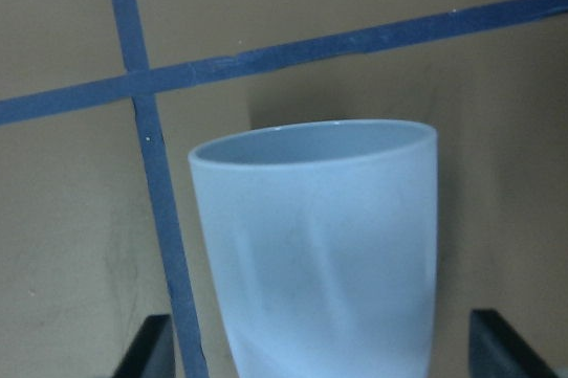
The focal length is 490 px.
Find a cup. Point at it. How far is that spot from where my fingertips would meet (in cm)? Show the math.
Where the fingertips would meet: pixel (317, 321), depth ≈ 16.0 cm
Cup: pixel (318, 209), depth ≈ 14.0 cm
Ahead = object depth - fingertip depth = 14.0 - 16.0 = -2.0 cm
Right of the fingertips ≈ -0.1 cm
Down from the fingertips ≈ -3.9 cm
Distance = √(ahead² + right² + down²) = √((-2.0)² + (-0.1)² + (-3.9)²) = 4.4 cm
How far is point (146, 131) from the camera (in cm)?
20.2
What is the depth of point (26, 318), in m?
0.21
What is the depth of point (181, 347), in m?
0.21
